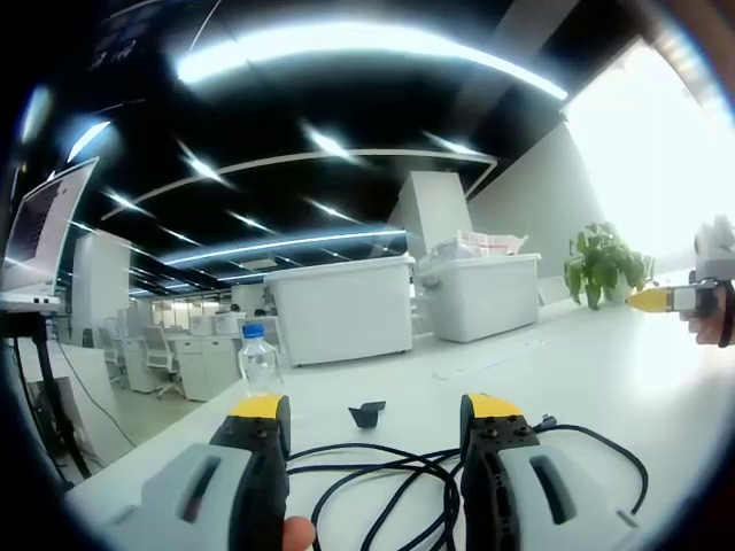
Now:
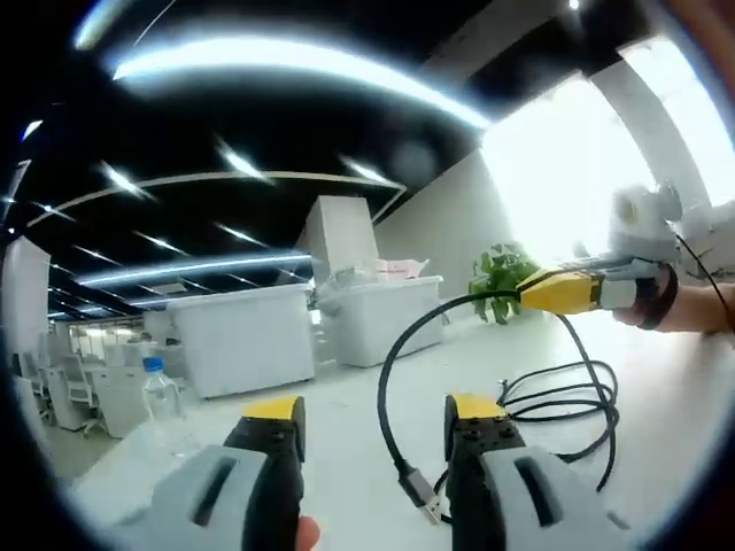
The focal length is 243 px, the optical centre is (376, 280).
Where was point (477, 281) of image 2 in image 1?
[572, 262]
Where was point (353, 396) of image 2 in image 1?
[449, 370]
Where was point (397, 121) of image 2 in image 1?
[479, 94]
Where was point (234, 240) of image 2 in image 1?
[325, 217]
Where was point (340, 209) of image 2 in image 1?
[432, 184]
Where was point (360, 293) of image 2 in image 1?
[457, 268]
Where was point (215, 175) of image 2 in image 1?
[301, 155]
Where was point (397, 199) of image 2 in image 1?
[490, 173]
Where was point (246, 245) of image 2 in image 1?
[337, 221]
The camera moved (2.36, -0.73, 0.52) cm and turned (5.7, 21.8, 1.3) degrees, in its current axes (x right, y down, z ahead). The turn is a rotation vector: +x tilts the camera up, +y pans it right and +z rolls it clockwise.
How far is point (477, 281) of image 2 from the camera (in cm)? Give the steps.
Same point in image 1: (572, 262)
Lens distortion: too large to triangulate
Estimated depth ≈ 95.5 cm
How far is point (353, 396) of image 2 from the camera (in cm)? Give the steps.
Same point in image 1: (449, 370)
Lens distortion: too large to triangulate
Estimated depth ≈ 44.0 cm
